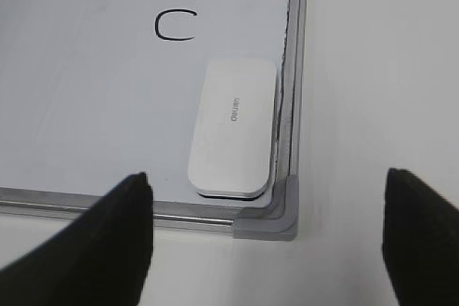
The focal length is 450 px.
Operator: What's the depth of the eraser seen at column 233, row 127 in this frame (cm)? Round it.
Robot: Estimated at 36 cm.
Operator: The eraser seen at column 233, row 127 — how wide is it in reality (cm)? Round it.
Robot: The eraser seen at column 233, row 127: about 6 cm.
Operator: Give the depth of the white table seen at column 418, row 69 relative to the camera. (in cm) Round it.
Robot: Estimated at 44 cm.
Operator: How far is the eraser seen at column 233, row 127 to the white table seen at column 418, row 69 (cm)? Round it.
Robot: ~19 cm
